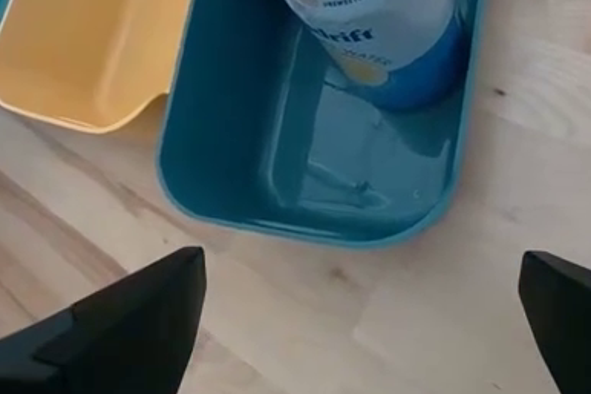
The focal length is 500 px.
Operator: to reach the blue tray seen at (293,164) do the jaws go right?
Robot: no
Operator: Teleop check — nudging the hand 42 cm forward, would it still be short of the blue tray seen at (293,164)?
Robot: no
